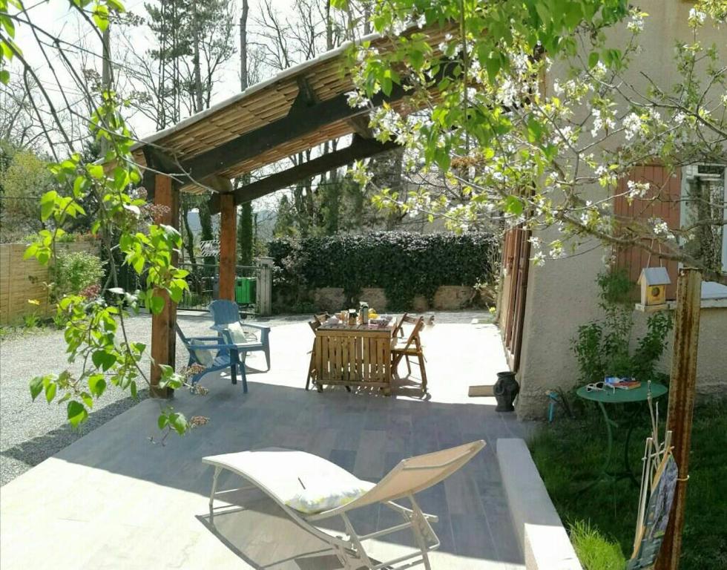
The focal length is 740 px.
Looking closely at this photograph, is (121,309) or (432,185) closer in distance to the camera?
(121,309)

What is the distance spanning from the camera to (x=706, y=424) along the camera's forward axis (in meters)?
6.20

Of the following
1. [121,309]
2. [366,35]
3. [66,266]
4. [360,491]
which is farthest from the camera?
[66,266]

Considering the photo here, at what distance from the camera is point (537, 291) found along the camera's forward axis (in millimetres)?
6848

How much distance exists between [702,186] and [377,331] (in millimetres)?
3484

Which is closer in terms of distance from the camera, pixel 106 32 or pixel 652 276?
pixel 106 32

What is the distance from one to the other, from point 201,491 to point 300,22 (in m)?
21.8

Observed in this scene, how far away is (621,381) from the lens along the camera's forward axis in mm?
4984

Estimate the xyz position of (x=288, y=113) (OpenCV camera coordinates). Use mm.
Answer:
(-739, -1678, 7285)

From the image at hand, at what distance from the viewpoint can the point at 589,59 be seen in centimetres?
300

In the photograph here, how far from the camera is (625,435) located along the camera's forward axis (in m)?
5.98

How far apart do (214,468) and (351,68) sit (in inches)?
130

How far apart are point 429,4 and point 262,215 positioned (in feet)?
87.7

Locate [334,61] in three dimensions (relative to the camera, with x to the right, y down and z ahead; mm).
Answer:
(-252, -1964, 6539)

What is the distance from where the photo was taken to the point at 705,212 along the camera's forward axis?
6.52m

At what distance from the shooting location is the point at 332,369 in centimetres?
824

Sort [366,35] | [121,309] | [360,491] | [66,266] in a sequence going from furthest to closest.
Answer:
[66,266]
[366,35]
[360,491]
[121,309]

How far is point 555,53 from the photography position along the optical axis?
232 cm

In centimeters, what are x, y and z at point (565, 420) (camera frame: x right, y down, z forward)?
(181, 121, 666)

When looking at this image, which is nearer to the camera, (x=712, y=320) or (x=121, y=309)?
(x=121, y=309)

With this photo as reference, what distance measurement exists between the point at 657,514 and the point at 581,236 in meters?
1.75

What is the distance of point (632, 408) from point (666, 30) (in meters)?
3.40

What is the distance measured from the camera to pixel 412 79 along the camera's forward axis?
3850 millimetres
